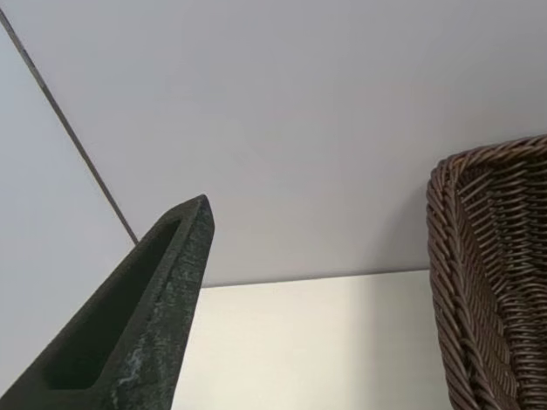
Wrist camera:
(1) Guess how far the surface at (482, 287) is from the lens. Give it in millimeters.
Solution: Depth: 317 mm.
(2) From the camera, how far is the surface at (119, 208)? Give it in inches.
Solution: I'd estimate 16.6 in.
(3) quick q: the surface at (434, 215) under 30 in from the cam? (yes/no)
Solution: Yes.
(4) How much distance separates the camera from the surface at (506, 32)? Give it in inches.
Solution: It's about 11.3 in away.
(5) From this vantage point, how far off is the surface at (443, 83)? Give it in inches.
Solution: The camera is 12.2 in from the surface at (443, 83).
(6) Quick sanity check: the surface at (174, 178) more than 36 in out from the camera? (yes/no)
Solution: No.
